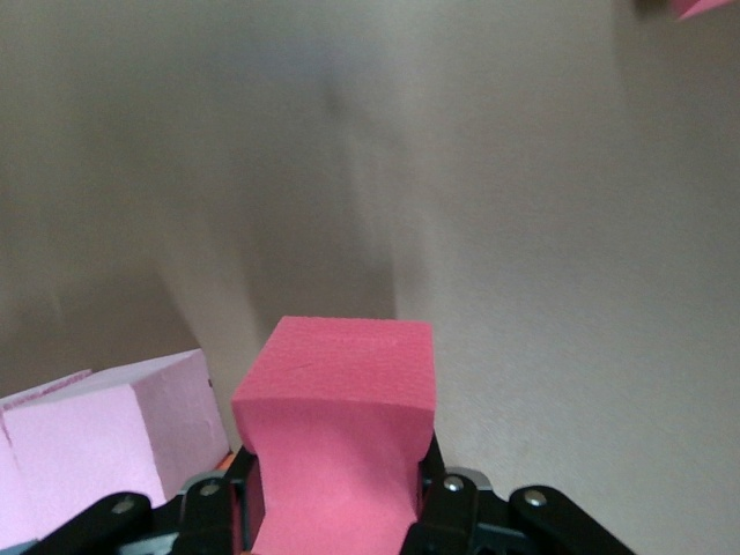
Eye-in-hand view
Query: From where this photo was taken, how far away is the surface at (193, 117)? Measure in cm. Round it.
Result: 23cm, roughly.
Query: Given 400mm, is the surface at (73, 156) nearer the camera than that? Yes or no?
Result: yes
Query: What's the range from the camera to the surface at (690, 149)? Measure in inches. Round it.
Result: Estimated at 9in.
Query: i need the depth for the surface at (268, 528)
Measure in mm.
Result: 138mm.
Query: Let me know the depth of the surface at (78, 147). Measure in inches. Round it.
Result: The depth is 9in.
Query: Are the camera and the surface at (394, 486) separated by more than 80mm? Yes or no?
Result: yes
